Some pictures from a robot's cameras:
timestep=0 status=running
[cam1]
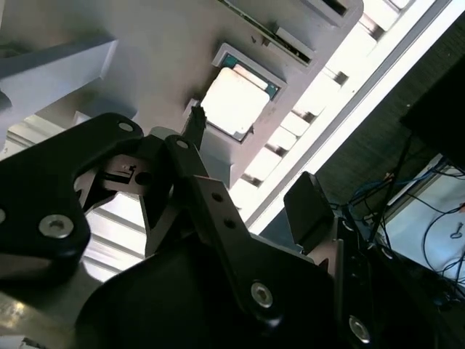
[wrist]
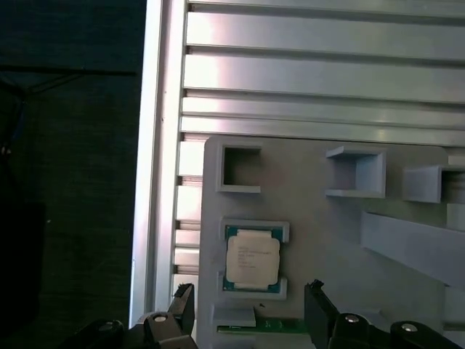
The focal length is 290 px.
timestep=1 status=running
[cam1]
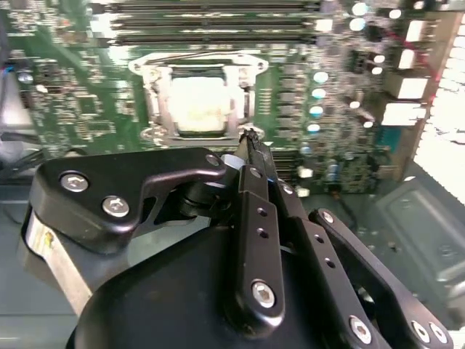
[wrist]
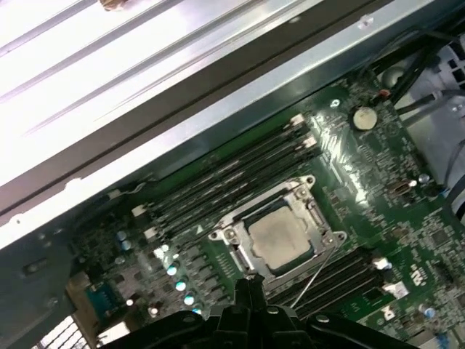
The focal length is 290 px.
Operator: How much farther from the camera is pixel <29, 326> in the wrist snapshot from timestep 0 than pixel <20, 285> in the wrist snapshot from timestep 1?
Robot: 913 millimetres
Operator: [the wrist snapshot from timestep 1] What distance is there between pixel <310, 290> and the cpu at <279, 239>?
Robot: around 54 millimetres
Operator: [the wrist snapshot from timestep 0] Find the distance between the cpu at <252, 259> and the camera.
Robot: around 237 millimetres
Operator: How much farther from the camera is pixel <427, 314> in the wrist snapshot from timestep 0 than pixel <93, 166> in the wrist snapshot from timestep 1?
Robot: 154 millimetres
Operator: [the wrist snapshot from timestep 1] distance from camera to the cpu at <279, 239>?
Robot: around 242 millimetres
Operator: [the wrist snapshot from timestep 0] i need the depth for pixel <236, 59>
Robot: around 262 millimetres
